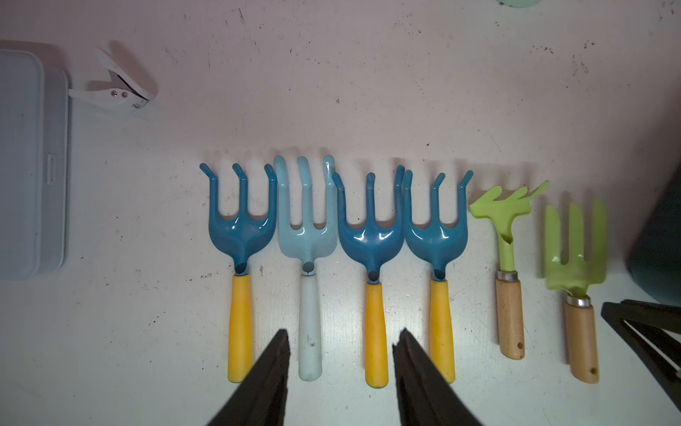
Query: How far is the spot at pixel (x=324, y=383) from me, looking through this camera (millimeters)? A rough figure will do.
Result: 267 mm
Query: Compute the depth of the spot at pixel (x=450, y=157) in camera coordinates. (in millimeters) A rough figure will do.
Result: 268 mm
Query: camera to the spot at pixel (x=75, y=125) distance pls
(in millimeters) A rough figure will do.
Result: 250 mm
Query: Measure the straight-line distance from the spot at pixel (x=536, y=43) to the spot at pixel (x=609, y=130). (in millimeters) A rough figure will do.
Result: 127 mm
